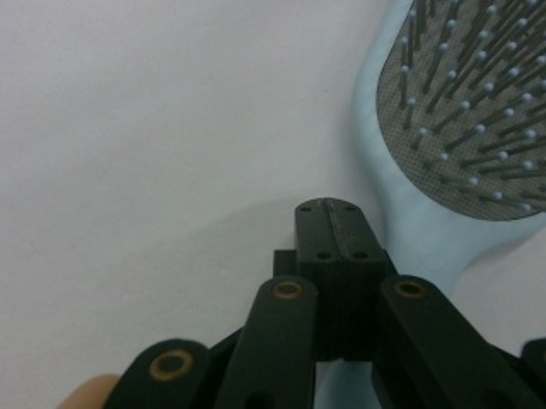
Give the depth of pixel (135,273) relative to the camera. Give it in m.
0.115
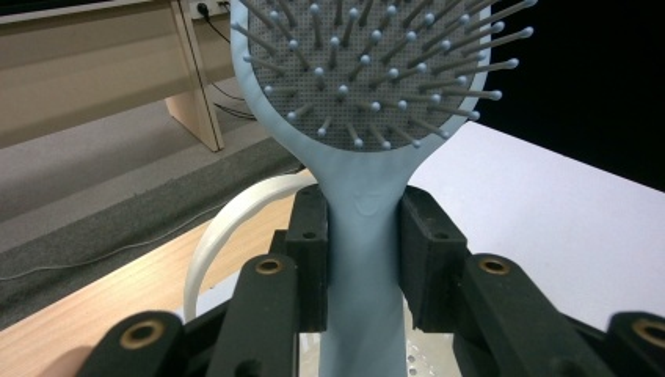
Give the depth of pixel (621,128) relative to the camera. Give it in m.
0.665
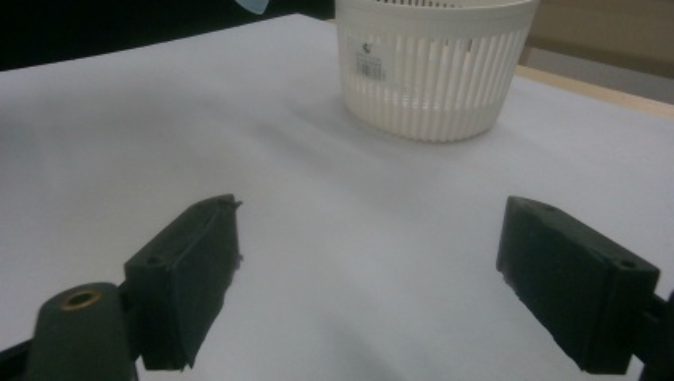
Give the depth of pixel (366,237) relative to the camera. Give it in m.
0.207
